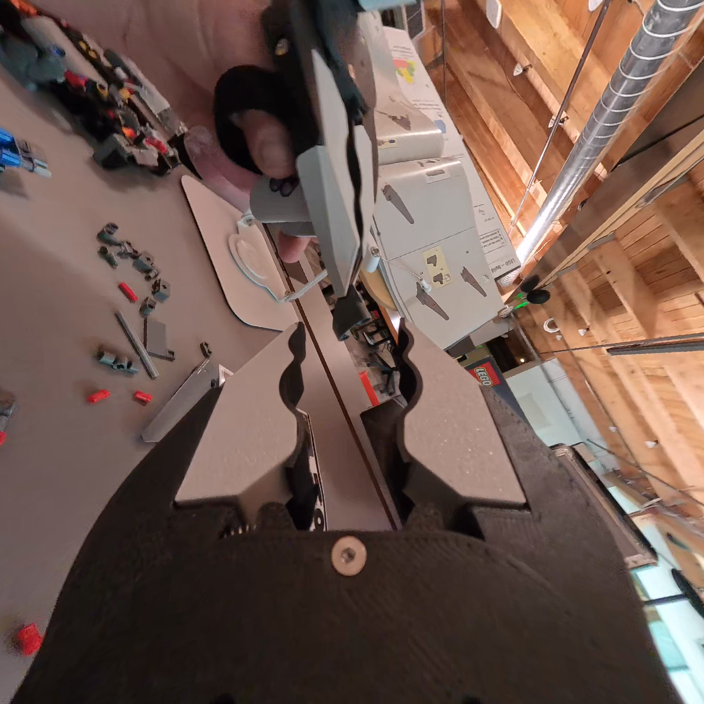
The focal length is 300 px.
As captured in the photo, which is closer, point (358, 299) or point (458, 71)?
point (358, 299)

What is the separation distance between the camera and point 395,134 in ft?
1.25

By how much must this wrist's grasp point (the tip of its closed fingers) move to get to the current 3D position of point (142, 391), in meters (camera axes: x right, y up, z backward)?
(-0.149, -0.043, -0.058)

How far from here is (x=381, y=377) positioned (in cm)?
416.3

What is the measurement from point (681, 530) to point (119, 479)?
25.258ft

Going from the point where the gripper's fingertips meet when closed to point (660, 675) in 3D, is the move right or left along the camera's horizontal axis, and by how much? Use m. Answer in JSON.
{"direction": "right", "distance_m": 0.042}

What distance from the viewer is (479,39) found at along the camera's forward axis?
14.335 feet

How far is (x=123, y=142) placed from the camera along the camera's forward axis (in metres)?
0.26

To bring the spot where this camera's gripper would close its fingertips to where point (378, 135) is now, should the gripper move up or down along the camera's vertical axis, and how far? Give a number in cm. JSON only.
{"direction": "up", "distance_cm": 25.6}

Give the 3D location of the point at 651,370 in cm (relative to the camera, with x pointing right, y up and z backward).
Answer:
(451.1, -27.9, -445.6)

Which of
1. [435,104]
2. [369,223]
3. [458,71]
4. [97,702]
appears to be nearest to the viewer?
[97,702]

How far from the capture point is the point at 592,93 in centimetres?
283.8

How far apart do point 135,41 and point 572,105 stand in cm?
422.9

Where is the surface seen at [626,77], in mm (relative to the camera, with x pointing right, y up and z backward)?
(1693, 1690, -1819)

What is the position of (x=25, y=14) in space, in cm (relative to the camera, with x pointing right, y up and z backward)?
(-26.2, 27.2, -23.8)

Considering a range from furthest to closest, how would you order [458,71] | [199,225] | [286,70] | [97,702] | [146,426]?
[458,71], [199,225], [146,426], [286,70], [97,702]

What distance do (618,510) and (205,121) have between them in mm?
912

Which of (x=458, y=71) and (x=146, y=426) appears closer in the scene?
(x=146, y=426)

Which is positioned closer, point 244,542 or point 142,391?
point 244,542

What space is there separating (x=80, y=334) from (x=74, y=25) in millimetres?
177

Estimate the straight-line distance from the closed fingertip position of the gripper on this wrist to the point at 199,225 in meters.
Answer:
0.32

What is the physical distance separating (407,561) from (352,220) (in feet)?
0.44

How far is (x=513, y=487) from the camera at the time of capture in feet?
0.21

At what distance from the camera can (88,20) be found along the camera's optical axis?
0.16 m

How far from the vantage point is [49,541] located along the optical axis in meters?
0.14

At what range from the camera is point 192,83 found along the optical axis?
6.38 inches

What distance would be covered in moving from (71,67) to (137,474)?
0.35 m
